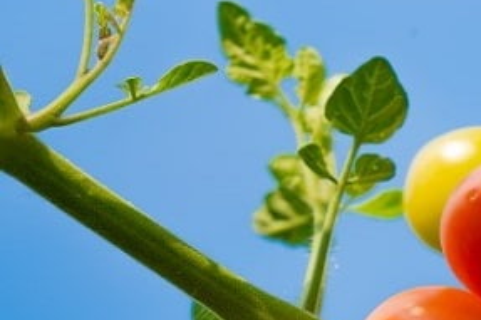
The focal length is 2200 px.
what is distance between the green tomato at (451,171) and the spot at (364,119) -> Just about 0.022 m.
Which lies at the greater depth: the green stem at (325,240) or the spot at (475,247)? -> the green stem at (325,240)
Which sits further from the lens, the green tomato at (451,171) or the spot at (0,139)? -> The green tomato at (451,171) is further away.
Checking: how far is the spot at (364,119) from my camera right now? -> Approximately 0.445 m.
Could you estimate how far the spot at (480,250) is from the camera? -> Roughly 0.382 m.
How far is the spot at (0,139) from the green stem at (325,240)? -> Somewhere around 0.098 m.
